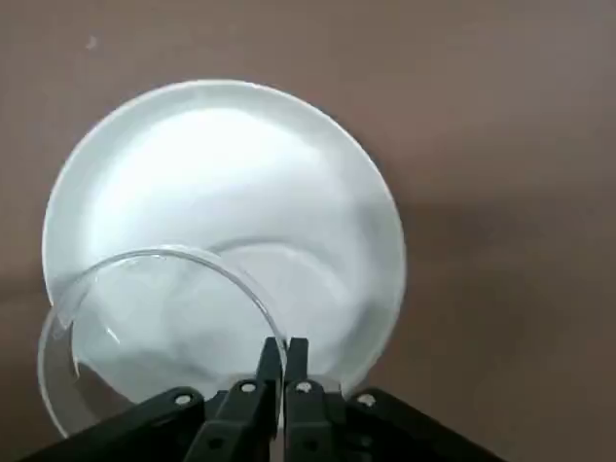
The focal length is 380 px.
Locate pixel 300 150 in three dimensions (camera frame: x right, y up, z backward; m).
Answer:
(-0.004, 0.041, -0.193)

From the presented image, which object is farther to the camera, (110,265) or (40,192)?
(40,192)

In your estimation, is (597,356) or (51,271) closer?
(51,271)

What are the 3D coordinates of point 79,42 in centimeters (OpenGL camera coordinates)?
(-11.7, 9.6, -19.2)

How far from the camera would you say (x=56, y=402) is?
0.568ft

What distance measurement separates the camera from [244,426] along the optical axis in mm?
87

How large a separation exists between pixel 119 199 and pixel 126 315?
0.060 metres

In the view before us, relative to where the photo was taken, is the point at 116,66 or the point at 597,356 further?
the point at 597,356

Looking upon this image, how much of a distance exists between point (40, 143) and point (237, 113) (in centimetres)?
10.8

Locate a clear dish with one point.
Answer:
(161,338)

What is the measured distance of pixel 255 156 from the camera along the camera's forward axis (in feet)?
0.643

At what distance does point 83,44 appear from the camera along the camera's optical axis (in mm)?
192

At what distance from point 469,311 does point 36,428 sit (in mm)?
267

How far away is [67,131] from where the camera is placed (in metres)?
0.199

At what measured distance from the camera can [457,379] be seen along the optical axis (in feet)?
0.731

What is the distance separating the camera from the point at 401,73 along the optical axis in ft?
0.643

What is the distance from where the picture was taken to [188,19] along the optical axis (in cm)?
19.1

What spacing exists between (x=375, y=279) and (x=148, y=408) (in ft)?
0.434
